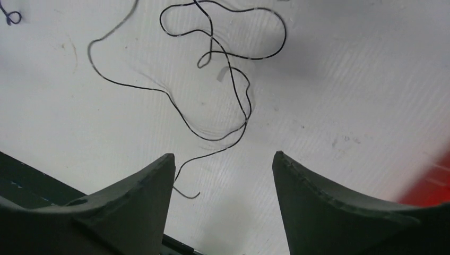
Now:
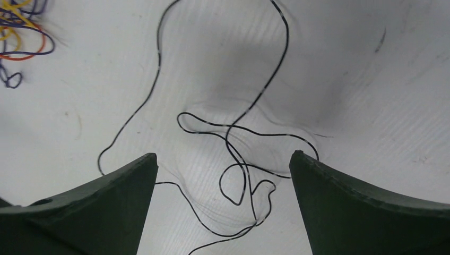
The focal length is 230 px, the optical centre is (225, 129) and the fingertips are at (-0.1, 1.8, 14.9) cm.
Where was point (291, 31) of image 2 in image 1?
out of view
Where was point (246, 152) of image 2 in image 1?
[223, 37]
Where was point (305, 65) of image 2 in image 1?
out of view
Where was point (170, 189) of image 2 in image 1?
[160, 96]
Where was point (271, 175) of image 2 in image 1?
[248, 59]
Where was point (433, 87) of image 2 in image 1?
out of view
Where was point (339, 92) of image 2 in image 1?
out of view
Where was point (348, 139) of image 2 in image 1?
out of view
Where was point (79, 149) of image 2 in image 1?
[77, 82]
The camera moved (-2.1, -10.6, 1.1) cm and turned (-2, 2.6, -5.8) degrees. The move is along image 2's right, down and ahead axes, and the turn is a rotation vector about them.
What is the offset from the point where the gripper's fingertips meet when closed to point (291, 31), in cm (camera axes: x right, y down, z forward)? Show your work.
Match in image 1: out of view, so can't triangulate
Depth by eye ≈ 14.4 cm
Right of the camera = (x − centre x) × depth ÷ focal length = (291 − 225) × 14.4 ÷ 230 = 4.1 cm
Down from the camera = (y − centre y) × depth ÷ focal length = (31 − 129) × 14.4 ÷ 230 = -6.1 cm
From the fingertips = (right, down, depth) − fingertips = (4.1, -6.1, 14.4) − (-0.1, 1.8, 14.9) = (4.2, -7.9, -0.5) cm
Between the fingers? no
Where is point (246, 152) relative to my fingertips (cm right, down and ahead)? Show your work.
Match in image 1: (223, 37)
Lens distortion: small
With the camera's turn undone = (223, 37) rotated by (2, -2.6, 5.8) degrees = (222, 27)
Shift in y = 27 − 152 = -125 px
Pixels from centre = 27 − 129 = -102 px
Depth = (focal length × move down − pixels from centre × move ahead) ÷ shift = (230 × (-10.6) − (-102) × 1.1) ÷ (-125) = (-2438 − (-112.2)) ÷ (-125) = -2325.8 ÷ (-125) = 18.6 cm
Right of the camera = (x − centre x) × depth ÷ focal length = (246 − 225) × 18.6 ÷ 230 = 1.7 cm
Down from the camera = (y − centre y) × depth ÷ focal length = (152 − 129) × 18.6 ÷ 230 = 1.9 cm
From the fingertips = (right, down, depth) − fingertips = (1.7, 1.9, 18.6) − (-0.1, 1.8, 14.9) = (1.8, 0.1, 3.7) cm
Between the fingers? no
